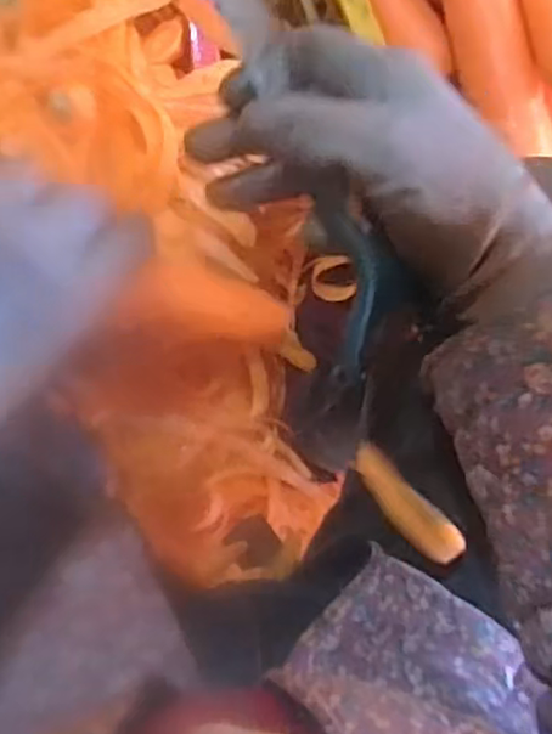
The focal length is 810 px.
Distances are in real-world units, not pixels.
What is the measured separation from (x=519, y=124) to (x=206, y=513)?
41.8 centimetres

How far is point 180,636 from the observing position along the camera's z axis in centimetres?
38.0

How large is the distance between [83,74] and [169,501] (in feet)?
1.214

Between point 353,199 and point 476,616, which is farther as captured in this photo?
point 476,616

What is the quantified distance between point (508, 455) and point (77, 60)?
41.2cm

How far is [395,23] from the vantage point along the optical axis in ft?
1.946

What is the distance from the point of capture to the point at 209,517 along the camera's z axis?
2.442 feet

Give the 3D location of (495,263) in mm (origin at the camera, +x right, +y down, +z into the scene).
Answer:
(84, -39, 318)

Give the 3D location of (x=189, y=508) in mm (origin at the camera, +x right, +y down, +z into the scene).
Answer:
(-80, 132, 746)

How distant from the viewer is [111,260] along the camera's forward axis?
0.330 meters

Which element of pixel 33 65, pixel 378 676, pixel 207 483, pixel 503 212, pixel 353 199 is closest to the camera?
pixel 503 212

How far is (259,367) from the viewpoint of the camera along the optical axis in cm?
73.8

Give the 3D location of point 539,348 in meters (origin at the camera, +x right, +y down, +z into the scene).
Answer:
(0.099, -0.006, 0.309)

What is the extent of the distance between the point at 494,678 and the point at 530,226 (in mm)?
240

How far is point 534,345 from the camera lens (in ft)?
1.016

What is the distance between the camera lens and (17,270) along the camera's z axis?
30.1cm

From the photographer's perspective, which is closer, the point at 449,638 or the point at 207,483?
the point at 449,638

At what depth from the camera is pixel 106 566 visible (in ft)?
1.384

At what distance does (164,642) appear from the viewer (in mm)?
380

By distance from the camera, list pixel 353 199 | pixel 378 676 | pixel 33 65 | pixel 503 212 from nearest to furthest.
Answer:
pixel 503 212, pixel 353 199, pixel 378 676, pixel 33 65

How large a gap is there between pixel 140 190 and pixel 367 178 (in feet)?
0.936

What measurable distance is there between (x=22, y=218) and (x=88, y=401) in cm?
45.4
